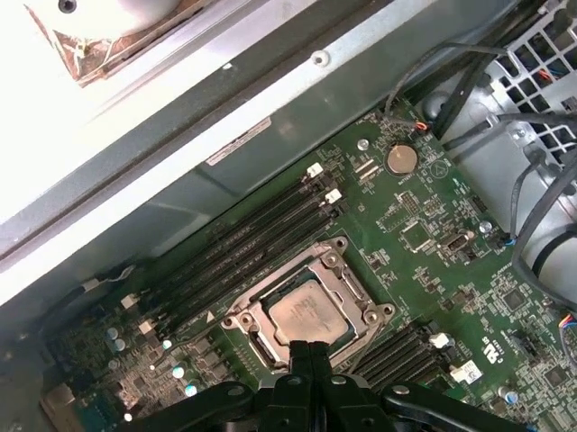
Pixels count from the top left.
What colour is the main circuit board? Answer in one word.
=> Green
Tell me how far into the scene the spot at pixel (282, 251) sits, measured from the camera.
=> 24.2 cm
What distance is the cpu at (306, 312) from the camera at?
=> 23.5 cm
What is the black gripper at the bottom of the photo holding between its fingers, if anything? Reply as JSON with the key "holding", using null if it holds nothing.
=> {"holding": null}
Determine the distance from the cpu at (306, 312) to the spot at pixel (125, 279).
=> 12.3 cm
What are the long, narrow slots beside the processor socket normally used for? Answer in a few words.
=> Holding memory (RAM) modules
